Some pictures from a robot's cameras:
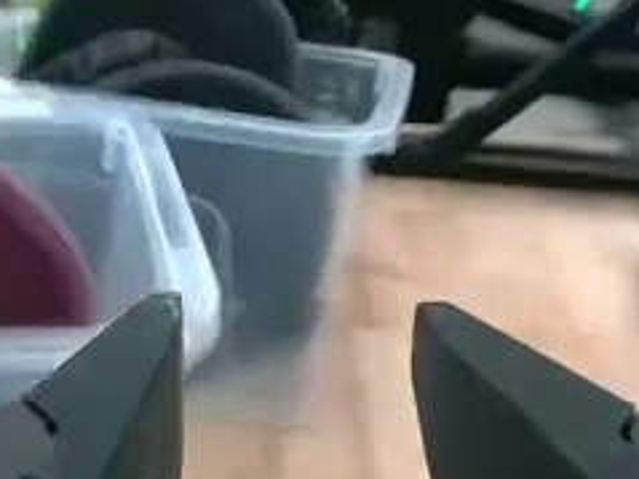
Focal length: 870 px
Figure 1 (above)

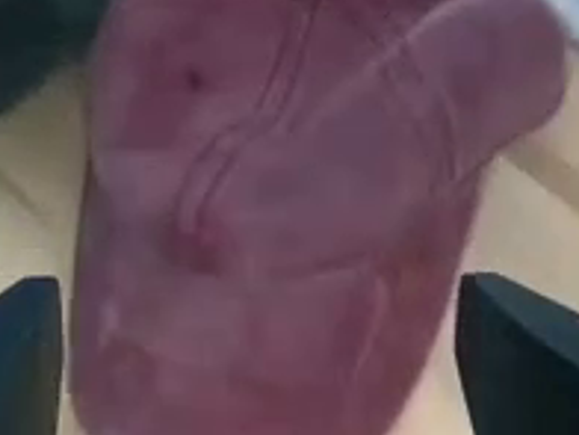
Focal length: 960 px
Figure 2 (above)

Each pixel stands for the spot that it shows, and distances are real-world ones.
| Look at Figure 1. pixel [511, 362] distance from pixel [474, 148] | 65.9 cm |
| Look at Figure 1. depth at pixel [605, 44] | 69.6 cm |
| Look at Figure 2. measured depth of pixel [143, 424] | 33.2 cm |
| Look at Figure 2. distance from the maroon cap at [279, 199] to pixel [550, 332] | 23.1 cm |
